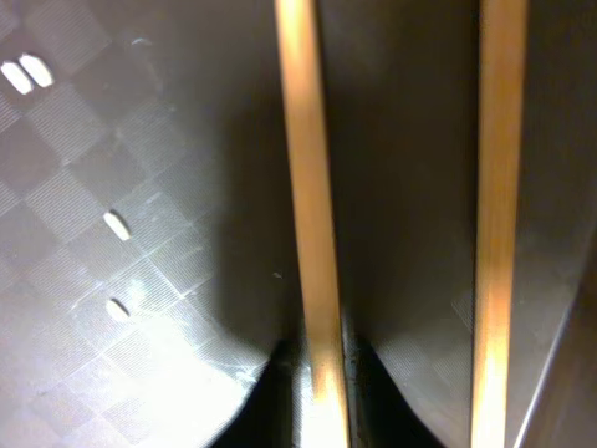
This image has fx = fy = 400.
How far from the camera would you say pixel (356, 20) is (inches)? Around 3.1 inches.
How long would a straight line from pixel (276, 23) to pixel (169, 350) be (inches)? Around 3.0 inches.
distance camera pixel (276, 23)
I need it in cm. I'd estimate 7.9 centimetres.
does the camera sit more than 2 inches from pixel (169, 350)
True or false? true
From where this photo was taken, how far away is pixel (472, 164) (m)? Roughly 0.084 metres from the viewpoint.
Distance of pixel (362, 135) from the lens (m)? Pixel (362, 135) sits about 0.084 metres away.
